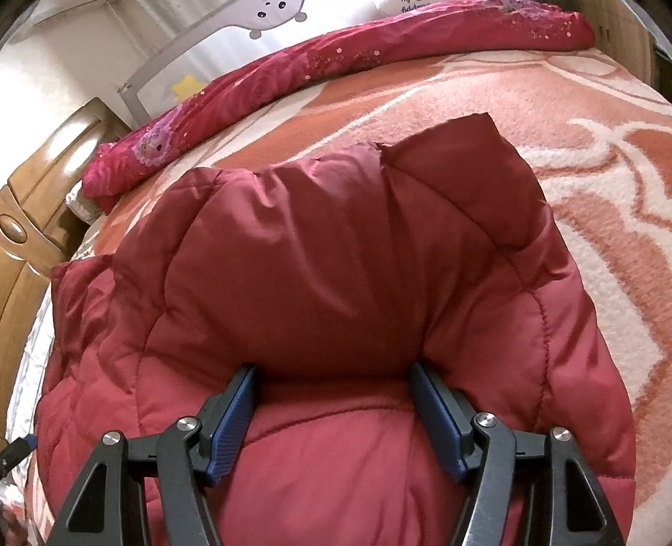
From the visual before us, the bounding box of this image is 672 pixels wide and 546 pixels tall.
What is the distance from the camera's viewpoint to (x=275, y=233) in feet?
0.34

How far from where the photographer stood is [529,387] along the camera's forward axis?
0.240 ft

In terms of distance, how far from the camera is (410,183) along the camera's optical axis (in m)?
0.10

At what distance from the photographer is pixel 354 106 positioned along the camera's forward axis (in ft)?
1.23

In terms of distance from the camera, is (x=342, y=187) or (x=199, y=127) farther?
(x=199, y=127)

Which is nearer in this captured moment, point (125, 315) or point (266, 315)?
point (266, 315)

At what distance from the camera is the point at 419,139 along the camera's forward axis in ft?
0.33

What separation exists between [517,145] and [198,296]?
11.00 inches

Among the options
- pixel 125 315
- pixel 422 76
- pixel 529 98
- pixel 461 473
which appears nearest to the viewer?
pixel 461 473

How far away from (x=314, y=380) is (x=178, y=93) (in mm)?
1607

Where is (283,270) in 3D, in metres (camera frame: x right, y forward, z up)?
(-0.019, 0.101, 0.001)

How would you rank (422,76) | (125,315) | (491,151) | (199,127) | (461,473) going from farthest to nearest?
(199,127) → (422,76) → (125,315) → (491,151) → (461,473)

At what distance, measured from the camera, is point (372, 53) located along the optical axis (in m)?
0.49

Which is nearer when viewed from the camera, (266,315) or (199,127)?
(266,315)

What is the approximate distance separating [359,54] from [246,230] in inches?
24.63

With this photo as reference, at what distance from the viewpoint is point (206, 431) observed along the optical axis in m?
0.07

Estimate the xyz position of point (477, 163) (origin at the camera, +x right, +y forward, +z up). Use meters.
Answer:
(0.055, 0.094, 0.044)

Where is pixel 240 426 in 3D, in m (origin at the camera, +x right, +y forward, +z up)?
(-0.034, 0.085, -0.054)

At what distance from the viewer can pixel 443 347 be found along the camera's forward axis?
0.325ft

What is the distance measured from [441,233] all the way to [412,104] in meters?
0.31

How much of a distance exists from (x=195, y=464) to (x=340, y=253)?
8.4 cm

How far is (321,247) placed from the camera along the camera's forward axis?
0.10 metres

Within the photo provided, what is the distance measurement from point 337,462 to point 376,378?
40 mm
